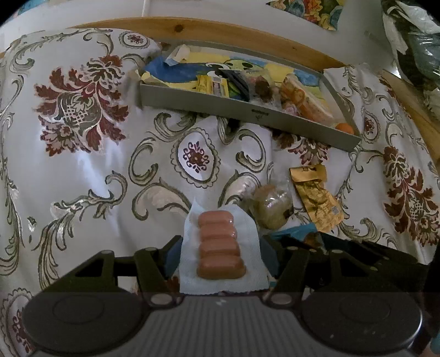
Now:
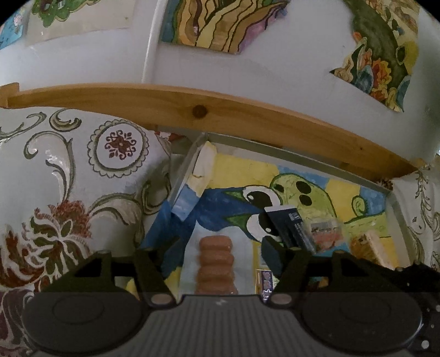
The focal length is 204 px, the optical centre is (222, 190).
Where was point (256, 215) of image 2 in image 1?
[213, 71]
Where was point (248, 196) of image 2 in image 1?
[208, 65]
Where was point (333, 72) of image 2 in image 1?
[269, 4]
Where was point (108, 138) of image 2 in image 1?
[128, 36]
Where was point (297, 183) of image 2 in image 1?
[243, 63]
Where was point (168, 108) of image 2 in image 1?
[160, 27]
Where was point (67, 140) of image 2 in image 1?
[108, 35]
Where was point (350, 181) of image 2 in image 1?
[285, 65]
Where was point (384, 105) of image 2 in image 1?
[318, 25]
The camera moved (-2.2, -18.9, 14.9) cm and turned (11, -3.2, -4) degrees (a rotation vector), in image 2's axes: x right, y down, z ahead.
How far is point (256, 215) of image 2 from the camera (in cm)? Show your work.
Match in image 1: (213, 71)
Lens distortion: too large to triangulate
Depth by eye ≈ 23.3 cm
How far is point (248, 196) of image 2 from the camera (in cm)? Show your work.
Match in image 1: (208, 65)
Lens distortion: too large to triangulate
Depth by eye ≈ 25.1 cm
